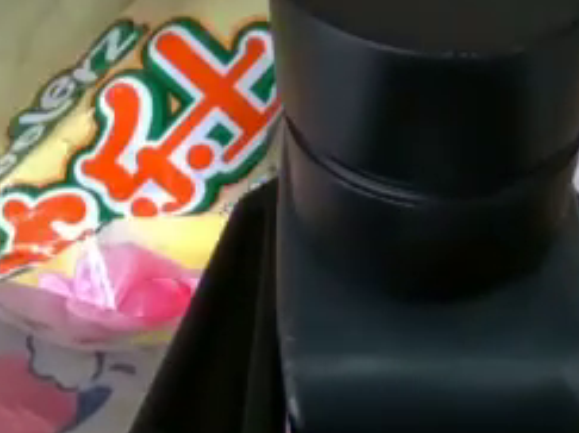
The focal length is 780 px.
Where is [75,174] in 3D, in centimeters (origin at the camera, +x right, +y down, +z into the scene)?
(-4.3, -0.8, 15.9)

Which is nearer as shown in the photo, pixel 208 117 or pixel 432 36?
pixel 432 36

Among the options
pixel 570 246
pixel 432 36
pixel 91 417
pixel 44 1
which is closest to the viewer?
pixel 432 36

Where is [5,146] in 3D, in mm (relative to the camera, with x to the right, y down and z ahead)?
(-50, -13, 143)

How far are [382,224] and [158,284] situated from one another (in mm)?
139

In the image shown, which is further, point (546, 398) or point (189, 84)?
point (189, 84)

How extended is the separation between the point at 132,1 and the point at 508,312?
0.091m

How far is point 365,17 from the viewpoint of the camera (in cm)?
6.2

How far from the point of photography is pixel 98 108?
15.8 centimetres

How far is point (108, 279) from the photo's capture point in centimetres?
19.9

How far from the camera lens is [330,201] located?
7.6 centimetres

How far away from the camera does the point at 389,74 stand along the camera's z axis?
0.061 m

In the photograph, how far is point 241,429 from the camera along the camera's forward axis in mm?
84

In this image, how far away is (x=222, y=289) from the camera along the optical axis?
0.101 metres

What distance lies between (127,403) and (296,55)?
0.222m

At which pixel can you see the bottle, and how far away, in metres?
(444,48), 0.059 metres

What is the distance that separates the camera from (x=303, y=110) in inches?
2.82
